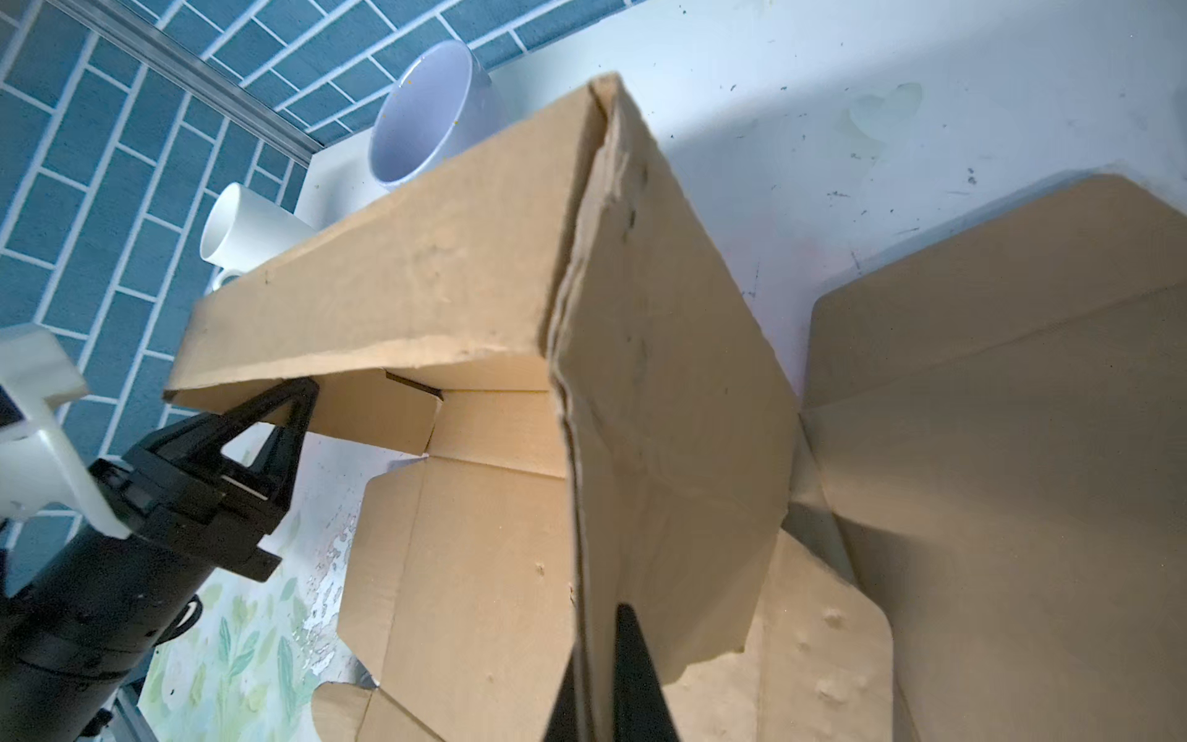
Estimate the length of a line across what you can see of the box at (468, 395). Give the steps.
Real size: about 12.6 cm
Edge pixels: (365, 209), (613, 657)
Size in the image = sqrt((613 - 365)^2 + (657 - 209)^2) = 512 px
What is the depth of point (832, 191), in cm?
23.1
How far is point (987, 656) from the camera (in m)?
0.16
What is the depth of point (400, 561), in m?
0.32
